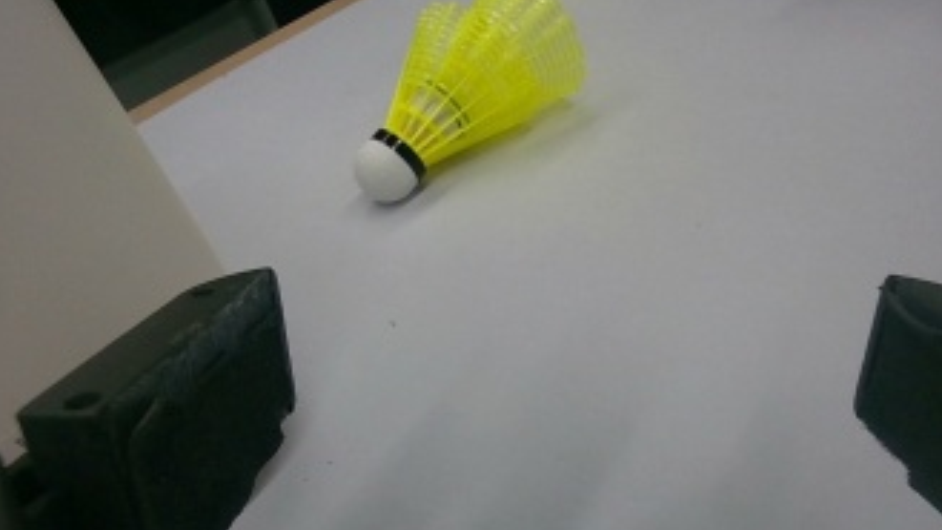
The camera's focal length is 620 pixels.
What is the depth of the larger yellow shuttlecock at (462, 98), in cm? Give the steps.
True size ≈ 5.7 cm
Edges: (416, 24), (489, 141)
Size in the image = √((489 - 416)² + (141 - 24)²) = 138 px
Depth = focal length · true size / size in the image = 620 · 5.7 / 138 = 25.6 cm
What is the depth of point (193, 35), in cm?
161.2
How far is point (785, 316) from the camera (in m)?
0.183
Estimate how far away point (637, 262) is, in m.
0.212
